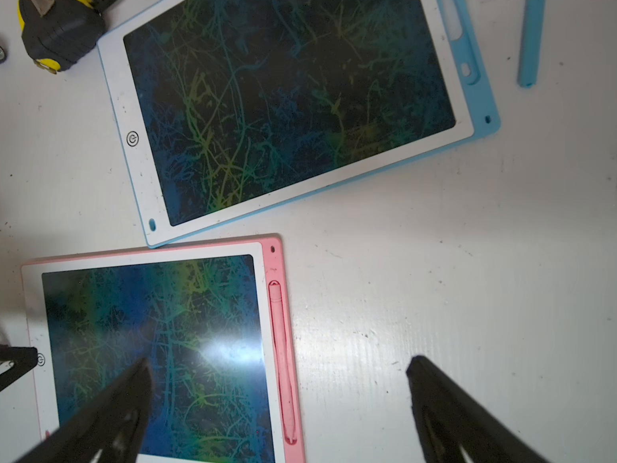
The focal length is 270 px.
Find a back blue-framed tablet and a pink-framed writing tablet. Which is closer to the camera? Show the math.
Back blue-framed tablet: pixel (282, 104), depth ≈ 20.6 cm
Pink-framed writing tablet: pixel (154, 339), depth ≈ 23.9 cm
Comparison: 20.6 < 23.9
Answer: back blue-framed tablet
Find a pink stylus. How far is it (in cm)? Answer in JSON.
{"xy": [279, 360], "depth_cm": 21.2}
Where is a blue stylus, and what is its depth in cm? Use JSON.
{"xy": [530, 38], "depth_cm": 16.8}
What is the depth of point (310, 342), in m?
0.207
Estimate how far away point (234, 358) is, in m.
0.221
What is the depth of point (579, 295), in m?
0.166
